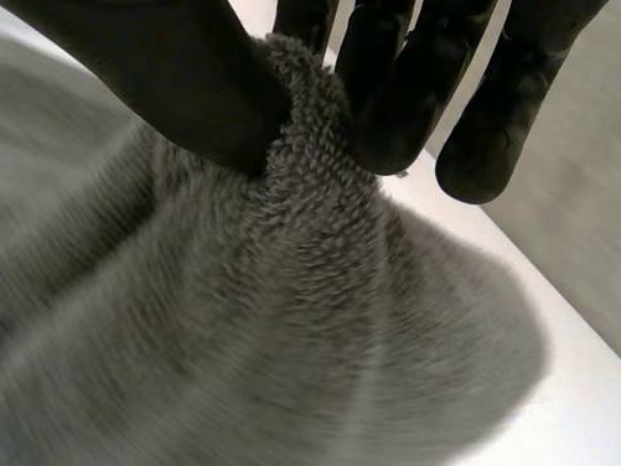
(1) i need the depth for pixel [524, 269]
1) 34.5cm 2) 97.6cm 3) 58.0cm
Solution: 3
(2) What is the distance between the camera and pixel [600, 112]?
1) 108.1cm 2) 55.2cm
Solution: 2
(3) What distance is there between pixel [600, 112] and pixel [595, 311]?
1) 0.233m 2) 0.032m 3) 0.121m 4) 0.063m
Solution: 1
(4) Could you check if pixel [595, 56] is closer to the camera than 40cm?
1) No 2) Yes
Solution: 1
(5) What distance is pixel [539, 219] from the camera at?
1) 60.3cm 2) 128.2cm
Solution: 1
